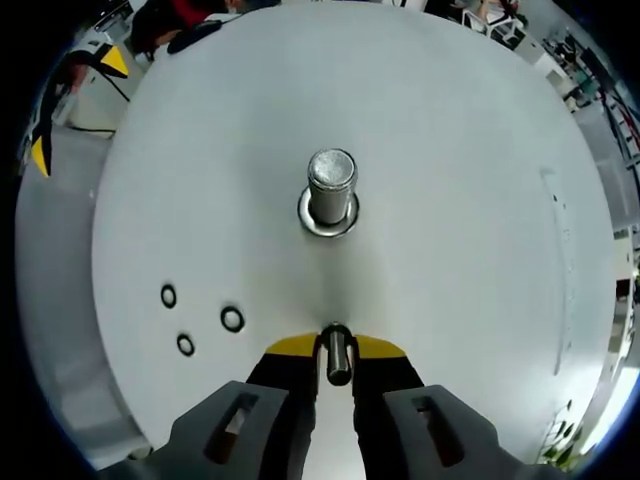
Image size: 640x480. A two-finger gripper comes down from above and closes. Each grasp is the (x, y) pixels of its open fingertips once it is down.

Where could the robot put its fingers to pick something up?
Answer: [[297, 192], [363, 204]]

